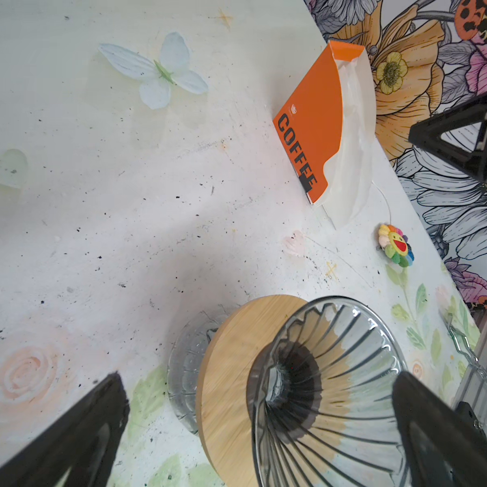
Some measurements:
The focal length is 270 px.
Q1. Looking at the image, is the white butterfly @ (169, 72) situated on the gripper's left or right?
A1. The white butterfly @ (169, 72)? left.

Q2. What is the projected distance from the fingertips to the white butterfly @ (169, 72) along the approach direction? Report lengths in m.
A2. About 0.318 m.

